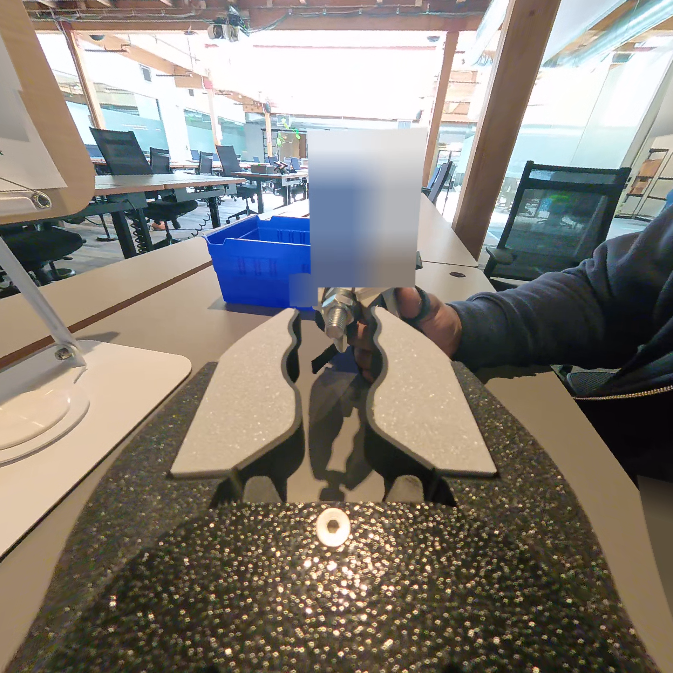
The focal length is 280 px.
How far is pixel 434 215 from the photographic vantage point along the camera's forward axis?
4.733 feet

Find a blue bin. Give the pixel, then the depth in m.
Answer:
(255, 262), 0.394 m

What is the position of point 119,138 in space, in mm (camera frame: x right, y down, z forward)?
(-1893, -1722, 2458)

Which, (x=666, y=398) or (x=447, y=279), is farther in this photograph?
(x=447, y=279)

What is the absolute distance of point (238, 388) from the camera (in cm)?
8.2

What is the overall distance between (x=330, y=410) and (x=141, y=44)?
7785mm

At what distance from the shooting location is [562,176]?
133.9cm

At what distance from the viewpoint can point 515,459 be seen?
6.4 cm

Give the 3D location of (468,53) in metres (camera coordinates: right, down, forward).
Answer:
(2.098, -4.493, 4.477)

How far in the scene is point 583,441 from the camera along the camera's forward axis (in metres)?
0.252

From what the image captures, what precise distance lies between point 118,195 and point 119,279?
1.753m

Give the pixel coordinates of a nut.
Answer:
(337,300)

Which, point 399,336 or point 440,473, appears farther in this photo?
point 399,336

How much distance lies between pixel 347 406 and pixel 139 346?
10.08 inches

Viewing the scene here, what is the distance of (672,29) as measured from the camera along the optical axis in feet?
8.665

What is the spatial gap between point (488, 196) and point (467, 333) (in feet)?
5.405

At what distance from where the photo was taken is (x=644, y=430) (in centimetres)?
25.7

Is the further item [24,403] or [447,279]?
[447,279]

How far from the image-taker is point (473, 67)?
4.751m
